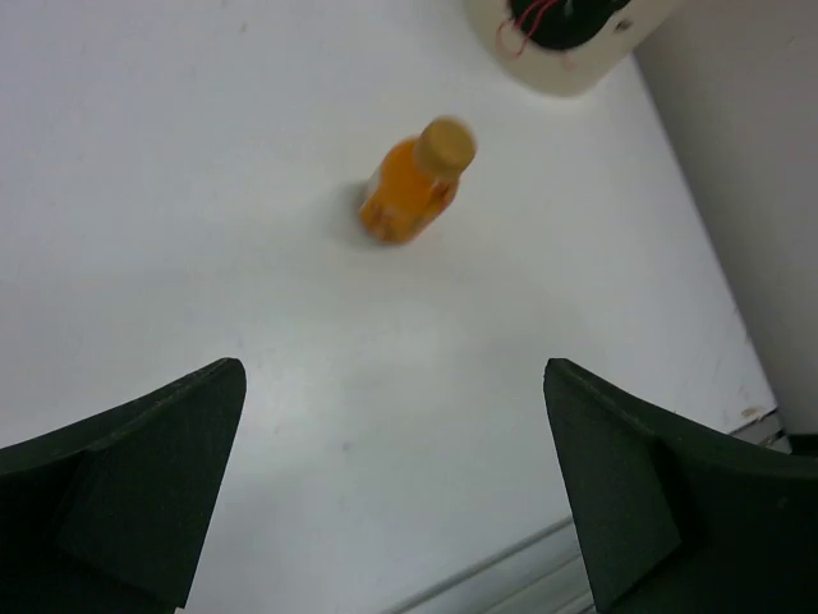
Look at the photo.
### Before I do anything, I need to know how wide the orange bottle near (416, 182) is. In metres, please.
Roughly 0.058 m.

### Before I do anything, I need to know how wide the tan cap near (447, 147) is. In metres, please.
Roughly 0.042 m.

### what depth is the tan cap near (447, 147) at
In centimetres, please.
Estimated at 33.9 cm.

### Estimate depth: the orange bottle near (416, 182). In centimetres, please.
Around 36.0 cm.

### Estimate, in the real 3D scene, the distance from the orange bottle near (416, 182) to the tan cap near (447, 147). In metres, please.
My estimate is 0.035 m.

